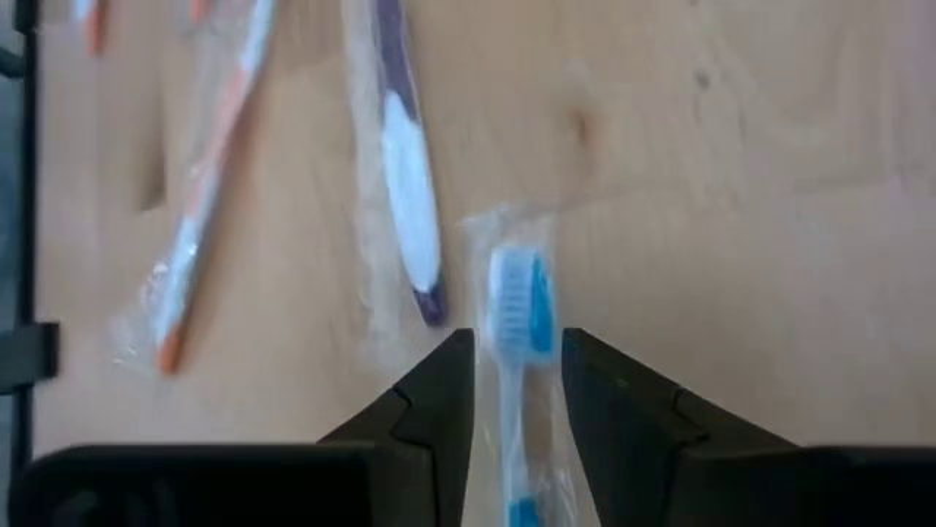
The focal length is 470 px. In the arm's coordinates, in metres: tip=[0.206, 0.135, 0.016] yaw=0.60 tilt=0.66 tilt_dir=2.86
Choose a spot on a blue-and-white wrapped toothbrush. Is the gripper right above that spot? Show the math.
Blue-and-white wrapped toothbrush: pixel (515, 316)
Where the gripper would land: (533, 344)
Gap right in the image ≈ -0.004 m
Gap up in the image ≈ 0.007 m
Image right, in the arm's axes = (cos(yaw), sin(yaw)) = (cos(0.60), sin(0.60)) = (0.825, 0.565)
Image up, in the arm's axes = (-sin(yaw), cos(yaw)) = (-0.565, 0.825)
Move = gap right × image right + gap up × image up = -0.004 × (0.825, 0.565) + 0.007 × (-0.565, 0.825) = (-0.007, 0.004) m
Goal = tip + move = (0.206, 0.135) + (-0.007, 0.004) = (0.199, 0.139) m
Distance to move = √((-0.007)² + 0.004²) = 0.008 m
Lined up (within 0.02 m)? 0.008 < 0.02, so yes
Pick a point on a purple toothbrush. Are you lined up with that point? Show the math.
Purple toothbrush: pixel (410, 174)
Where the gripper would land: (533, 344)
Gap right in the image ≈ -0.037 m
Gap up in the image ≈ 0.050 m
Image right, in the arm's axes = (cos(yaw), sin(yaw)) = (cos(0.60), sin(0.60)) = (0.825, 0.565)
Image up, in the arm's axes = (-sin(yaw), cos(yaw)) = (-0.565, 0.825)
Move = gap right × image right + gap up × image up = -0.037 × (0.825, 0.565) + 0.050 × (-0.565, 0.825) = (-0.059, 0.020) m
Goal = tip + move = (0.206, 0.135) + (-0.059, 0.020) = (0.147, 0.155) m
Distance to move = √((-0.059)² + 0.020²) = 0.062 m
Lined up (within 0.02 m)? 0.062 ≥ 0.02, so no
